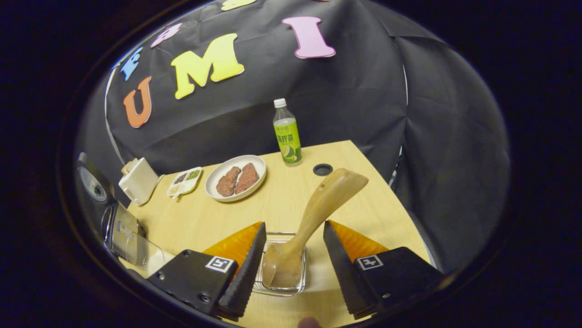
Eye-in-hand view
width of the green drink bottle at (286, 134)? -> Maybe 6.0 centimeters.
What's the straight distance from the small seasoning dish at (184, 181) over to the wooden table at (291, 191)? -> About 43.9 centimeters, straight-line.
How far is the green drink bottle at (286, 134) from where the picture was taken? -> The camera is 36.6 centimeters from the green drink bottle at (286, 134).
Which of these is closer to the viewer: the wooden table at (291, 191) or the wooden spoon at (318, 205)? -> Should be the wooden spoon.
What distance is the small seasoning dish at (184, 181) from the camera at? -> That's 46.1 centimeters.
